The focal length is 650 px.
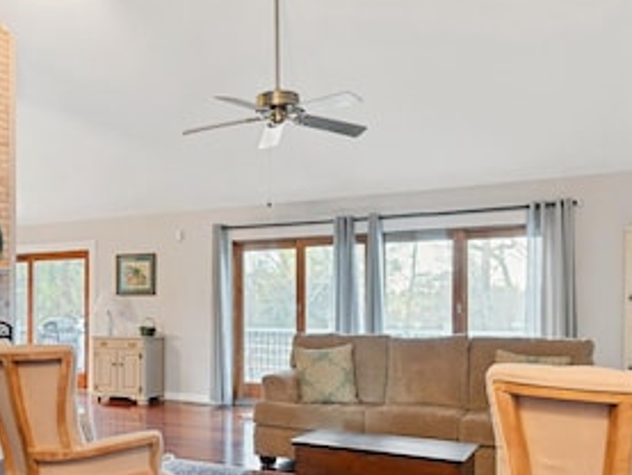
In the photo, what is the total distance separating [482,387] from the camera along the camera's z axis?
4.70 meters

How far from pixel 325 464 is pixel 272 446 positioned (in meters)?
1.14

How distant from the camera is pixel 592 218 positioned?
21.2ft

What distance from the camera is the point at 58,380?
2.52 m

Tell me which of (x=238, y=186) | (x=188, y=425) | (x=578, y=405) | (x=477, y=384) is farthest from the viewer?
(x=238, y=186)

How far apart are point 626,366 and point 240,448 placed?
3.56 m

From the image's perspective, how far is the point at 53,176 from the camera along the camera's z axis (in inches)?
310

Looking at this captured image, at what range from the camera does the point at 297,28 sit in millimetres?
5079

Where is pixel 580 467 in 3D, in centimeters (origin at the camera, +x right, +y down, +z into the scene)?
(58, 52, 148)

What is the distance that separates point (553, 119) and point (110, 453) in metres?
4.65

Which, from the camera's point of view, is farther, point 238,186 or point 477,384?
point 238,186

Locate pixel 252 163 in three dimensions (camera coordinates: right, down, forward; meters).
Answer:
(-0.70, -0.75, 7.01)

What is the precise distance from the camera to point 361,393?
502cm

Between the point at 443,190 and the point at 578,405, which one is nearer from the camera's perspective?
the point at 578,405

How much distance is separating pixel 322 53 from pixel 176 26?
1.15 meters

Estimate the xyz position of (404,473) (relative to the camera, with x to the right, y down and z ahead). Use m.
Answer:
(0.45, 1.24, 3.35)

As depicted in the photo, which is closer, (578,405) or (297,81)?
(578,405)

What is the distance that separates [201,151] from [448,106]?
2.52 m

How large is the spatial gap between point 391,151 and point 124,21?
8.83 ft

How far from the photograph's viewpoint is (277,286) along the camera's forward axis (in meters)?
7.80

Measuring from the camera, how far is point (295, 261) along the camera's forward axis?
7751 millimetres

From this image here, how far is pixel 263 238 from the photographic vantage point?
7.82m

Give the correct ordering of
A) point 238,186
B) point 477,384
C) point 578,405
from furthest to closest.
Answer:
point 238,186, point 477,384, point 578,405
